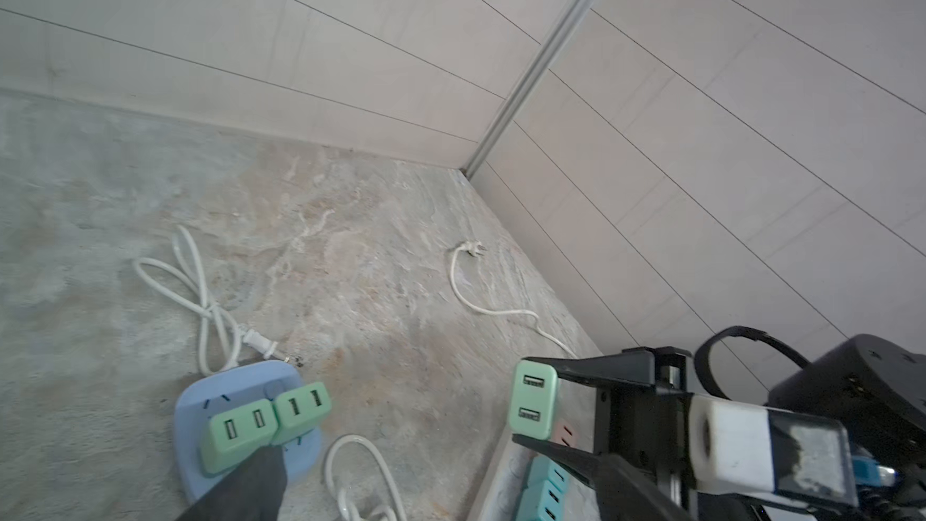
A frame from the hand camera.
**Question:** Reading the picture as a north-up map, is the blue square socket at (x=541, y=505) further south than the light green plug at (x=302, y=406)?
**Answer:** yes

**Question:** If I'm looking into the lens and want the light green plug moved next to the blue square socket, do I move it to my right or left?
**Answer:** left

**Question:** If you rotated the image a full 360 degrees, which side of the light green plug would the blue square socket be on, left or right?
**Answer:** right

